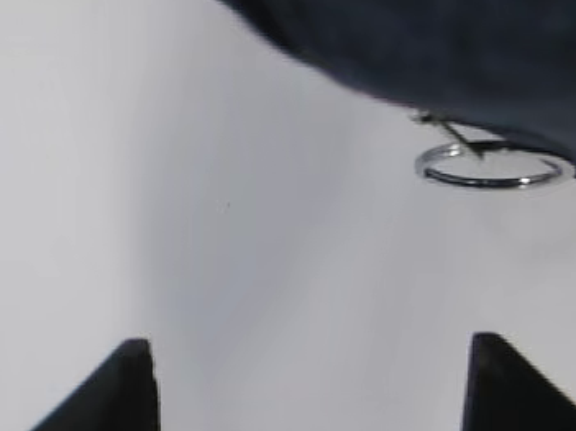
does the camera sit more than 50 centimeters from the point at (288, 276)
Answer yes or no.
no
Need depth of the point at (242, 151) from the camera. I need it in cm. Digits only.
30.1
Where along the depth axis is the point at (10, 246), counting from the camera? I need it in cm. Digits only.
37.6
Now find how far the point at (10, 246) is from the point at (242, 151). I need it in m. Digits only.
0.138
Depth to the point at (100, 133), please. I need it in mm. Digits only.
351
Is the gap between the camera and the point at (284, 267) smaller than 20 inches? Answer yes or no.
yes
